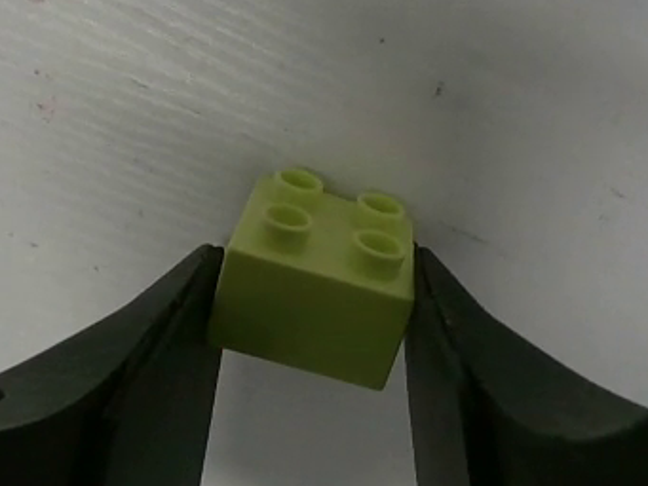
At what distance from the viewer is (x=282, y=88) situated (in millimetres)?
141

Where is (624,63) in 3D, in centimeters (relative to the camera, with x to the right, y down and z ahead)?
(5.5, -3.3, 13.2)

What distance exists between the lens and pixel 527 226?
0.15 metres

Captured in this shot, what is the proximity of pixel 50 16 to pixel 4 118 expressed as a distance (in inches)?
0.94

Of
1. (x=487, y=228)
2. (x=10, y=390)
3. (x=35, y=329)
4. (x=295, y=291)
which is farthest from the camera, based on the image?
(x=35, y=329)

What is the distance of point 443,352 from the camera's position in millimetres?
95

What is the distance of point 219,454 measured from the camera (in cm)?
18.3

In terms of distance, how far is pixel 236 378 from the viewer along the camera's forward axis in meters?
0.17

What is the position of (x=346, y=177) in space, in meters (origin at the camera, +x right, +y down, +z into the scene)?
(0.005, -0.013, 0.148)

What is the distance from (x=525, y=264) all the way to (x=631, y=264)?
22 millimetres

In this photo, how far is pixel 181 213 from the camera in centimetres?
15.5

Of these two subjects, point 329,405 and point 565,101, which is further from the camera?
point 329,405

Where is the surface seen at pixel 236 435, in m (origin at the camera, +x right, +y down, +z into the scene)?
(-0.020, 0.045, 0.180)

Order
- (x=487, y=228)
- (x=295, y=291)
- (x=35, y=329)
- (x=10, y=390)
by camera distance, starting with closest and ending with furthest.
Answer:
(x=10, y=390) < (x=295, y=291) < (x=487, y=228) < (x=35, y=329)

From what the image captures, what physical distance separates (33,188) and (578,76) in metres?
0.11

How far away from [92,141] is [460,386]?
0.10m

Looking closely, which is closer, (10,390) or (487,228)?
(10,390)

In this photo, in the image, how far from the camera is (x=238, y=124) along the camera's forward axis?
0.14 m

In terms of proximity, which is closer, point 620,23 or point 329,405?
point 620,23

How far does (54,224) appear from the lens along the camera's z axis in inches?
6.25

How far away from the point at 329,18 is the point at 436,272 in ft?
0.16

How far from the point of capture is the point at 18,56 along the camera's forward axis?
14.3 cm

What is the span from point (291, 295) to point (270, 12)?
52 mm
